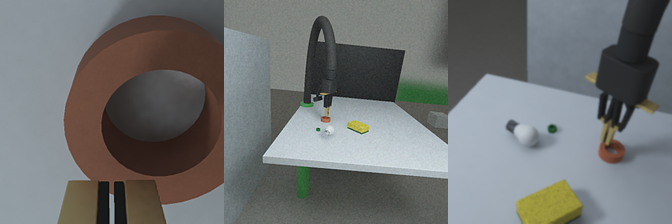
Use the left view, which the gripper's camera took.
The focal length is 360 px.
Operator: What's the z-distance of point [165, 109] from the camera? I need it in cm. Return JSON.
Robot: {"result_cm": 11}
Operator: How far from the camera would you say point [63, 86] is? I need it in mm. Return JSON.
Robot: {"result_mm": 111}
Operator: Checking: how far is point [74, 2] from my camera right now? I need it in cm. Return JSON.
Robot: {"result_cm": 10}
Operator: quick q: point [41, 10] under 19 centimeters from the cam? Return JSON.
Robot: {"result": true}
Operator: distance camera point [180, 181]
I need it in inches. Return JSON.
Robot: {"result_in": 4}
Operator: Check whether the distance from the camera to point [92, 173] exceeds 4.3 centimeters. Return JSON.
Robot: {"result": true}
